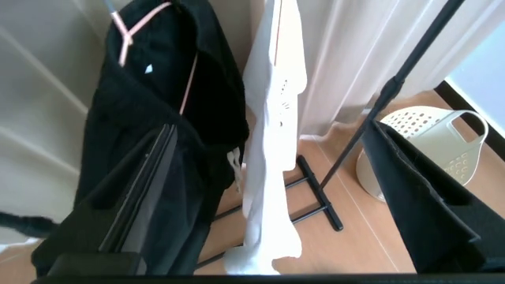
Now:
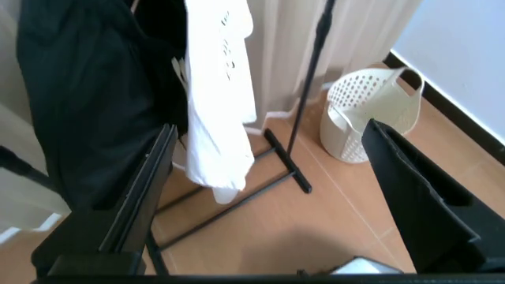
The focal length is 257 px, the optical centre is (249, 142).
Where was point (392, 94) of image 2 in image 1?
[445, 135]
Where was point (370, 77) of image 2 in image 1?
[421, 115]
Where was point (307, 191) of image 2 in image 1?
[337, 228]
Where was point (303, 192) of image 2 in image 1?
[333, 229]
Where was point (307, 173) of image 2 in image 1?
[339, 210]
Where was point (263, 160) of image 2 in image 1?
[293, 189]
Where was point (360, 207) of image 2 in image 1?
[394, 254]
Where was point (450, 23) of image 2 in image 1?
out of view
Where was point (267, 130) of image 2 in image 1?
[300, 157]
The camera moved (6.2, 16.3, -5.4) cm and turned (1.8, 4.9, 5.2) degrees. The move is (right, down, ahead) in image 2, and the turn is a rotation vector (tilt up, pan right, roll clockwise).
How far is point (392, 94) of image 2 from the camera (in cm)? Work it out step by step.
Match in image 1: (445, 135)
Lens distortion: small
Without the rotation = (445, 135) rotated by (-1.8, -4.9, -5.2) degrees = (411, 128)
Parallax in y = 128 - 94 = 34 px
Pixels from centre = 128 - 142 = -14 px
Depth = (focal length * move down - pixels from centre * move ahead) / parallax = (257 * 16.3 - (-14) * (-5.4)) / 34 = (4189.1 - 75.6) / 34 = 4113.5 / 34 = 121.0 cm
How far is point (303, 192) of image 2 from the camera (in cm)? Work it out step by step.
Match in image 1: (333, 229)
Lens distortion: small
Without the rotation = (333, 229) rotated by (-1.8, -4.9, -5.2) degrees = (318, 229)
Parallax in y = 229 - 192 = 37 px
Pixels from centre = 229 - 142 = 87 px
Depth = (focal length * move down - pixels from centre * move ahead) / parallax = (257 * 16.3 - 87 * (-5.4)) / 37 = (4189.1 - (-469.8)) / 37 = 4658.9 / 37 = 125.9 cm
